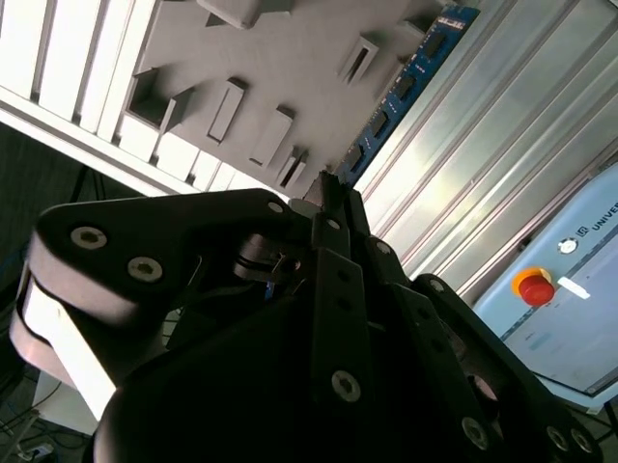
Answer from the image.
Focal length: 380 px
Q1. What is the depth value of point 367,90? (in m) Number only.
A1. 0.323

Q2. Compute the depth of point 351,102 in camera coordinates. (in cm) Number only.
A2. 32.9

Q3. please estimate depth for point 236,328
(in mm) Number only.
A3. 74

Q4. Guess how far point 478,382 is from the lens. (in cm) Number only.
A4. 10.1

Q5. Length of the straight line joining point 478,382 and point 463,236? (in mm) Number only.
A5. 318

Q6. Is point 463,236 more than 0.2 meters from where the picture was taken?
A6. Yep.

